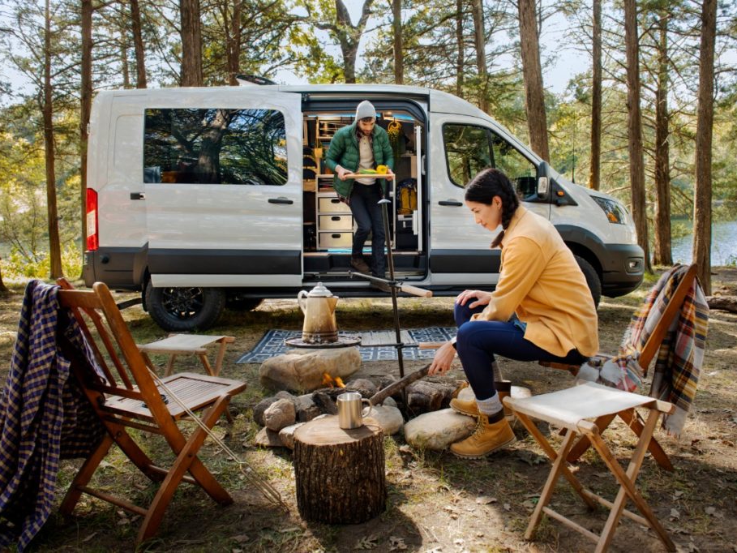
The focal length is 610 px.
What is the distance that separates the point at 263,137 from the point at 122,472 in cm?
369

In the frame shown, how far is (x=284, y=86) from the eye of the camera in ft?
19.5

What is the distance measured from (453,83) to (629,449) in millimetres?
14487

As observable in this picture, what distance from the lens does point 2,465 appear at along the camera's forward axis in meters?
2.29

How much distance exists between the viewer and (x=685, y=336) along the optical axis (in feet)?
8.39

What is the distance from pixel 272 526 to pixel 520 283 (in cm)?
145

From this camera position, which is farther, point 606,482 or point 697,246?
point 697,246

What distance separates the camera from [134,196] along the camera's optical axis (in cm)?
573

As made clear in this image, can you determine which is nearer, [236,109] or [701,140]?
[236,109]

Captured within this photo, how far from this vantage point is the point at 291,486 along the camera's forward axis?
2.79 m

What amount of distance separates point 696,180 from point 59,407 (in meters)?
7.96

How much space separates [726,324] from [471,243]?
296cm

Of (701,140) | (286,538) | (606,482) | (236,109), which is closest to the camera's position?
(286,538)

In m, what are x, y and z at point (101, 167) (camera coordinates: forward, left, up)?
(5.72, 2.49, 1.02)

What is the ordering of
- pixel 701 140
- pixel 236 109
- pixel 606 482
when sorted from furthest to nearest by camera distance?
1. pixel 701 140
2. pixel 236 109
3. pixel 606 482

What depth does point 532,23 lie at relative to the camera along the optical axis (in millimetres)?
7966

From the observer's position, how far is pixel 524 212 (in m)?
2.80

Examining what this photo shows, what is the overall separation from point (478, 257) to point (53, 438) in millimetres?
4396

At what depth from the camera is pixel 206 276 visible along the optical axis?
5.85 meters

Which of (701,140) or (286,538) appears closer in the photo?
(286,538)

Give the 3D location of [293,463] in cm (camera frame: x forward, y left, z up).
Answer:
(273, 33, -84)

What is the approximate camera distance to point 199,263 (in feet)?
19.0

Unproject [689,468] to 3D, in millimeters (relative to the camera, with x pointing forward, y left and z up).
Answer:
(2857, -1536, -917)
